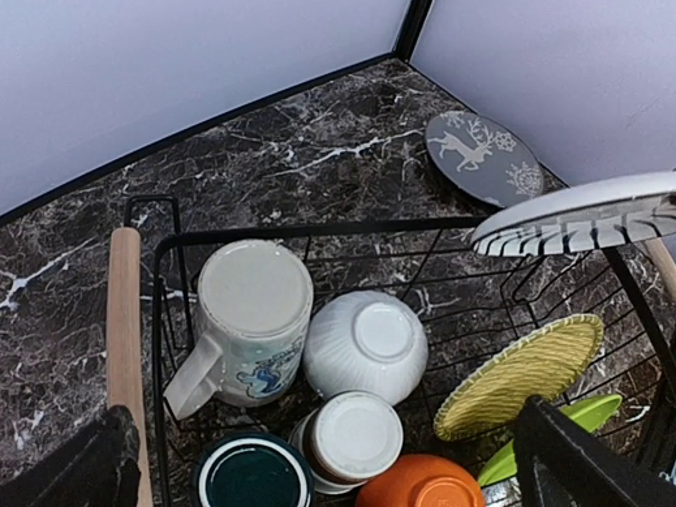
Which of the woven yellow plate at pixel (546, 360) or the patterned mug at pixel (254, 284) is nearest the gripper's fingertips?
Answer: the patterned mug
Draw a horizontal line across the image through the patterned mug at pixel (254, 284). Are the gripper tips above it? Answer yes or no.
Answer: no
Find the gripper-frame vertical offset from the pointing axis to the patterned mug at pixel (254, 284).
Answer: 7.8cm down
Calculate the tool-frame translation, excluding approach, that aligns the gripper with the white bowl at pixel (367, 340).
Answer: 3.8cm to the right / 16.2cm down
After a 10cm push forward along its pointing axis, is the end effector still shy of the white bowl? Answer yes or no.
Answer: yes
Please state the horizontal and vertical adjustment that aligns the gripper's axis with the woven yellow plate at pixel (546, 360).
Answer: 20.6cm to the right / 19.3cm down
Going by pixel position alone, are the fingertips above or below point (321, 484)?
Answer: above
